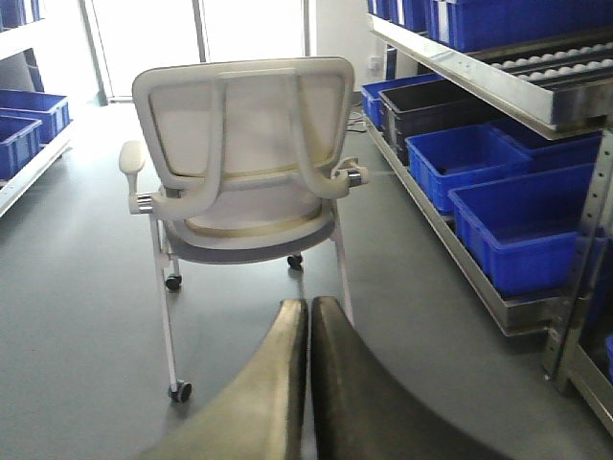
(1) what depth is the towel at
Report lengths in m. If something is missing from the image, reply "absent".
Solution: absent
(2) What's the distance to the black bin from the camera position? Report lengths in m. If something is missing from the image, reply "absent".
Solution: about 1.96 metres
